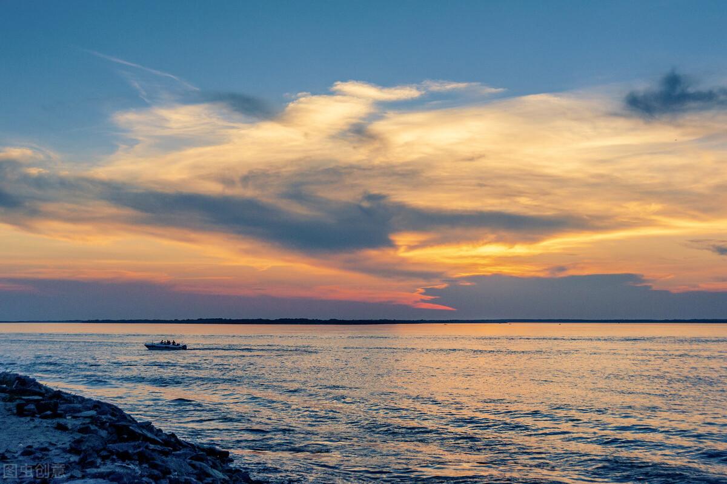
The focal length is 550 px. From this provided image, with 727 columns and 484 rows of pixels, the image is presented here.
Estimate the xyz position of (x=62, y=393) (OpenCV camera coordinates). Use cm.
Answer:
(-1728, 870, 3167)

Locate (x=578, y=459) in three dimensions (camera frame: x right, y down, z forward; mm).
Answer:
(10231, 10331, 26188)

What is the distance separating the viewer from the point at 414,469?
24234mm

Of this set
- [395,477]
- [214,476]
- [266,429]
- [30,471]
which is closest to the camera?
[30,471]

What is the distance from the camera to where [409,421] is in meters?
35.7

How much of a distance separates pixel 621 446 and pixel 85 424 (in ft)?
83.9

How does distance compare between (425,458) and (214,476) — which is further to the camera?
(425,458)

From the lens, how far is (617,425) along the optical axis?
34469 millimetres

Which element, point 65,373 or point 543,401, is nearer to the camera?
point 543,401

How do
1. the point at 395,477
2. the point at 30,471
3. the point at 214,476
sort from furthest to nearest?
the point at 395,477
the point at 214,476
the point at 30,471

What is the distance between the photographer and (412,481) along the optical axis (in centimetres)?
2256

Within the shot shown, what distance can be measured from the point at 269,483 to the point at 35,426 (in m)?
8.87

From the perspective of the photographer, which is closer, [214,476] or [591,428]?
[214,476]

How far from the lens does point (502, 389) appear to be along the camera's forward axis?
52938 mm

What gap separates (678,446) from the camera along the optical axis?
28.9 metres

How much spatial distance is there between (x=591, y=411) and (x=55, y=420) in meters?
34.4

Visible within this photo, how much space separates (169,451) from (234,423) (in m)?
15.2

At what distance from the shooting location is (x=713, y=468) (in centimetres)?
2462

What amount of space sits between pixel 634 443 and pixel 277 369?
49125mm

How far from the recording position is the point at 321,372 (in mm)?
67562

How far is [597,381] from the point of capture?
5959 centimetres

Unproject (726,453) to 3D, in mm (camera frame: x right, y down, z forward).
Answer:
(17964, 10475, 27312)

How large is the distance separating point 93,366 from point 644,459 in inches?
2733
